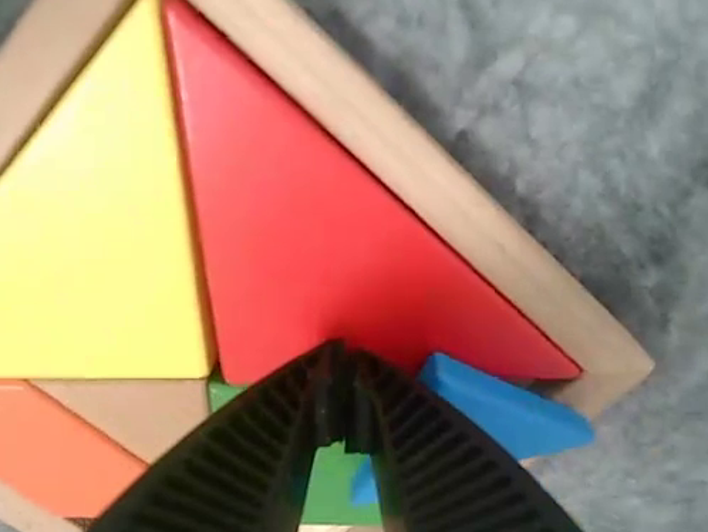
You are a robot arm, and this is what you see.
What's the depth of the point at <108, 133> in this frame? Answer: roughly 10.7 cm
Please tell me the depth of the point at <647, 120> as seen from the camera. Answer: roughly 11.2 cm
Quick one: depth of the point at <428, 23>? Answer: roughly 10.7 cm
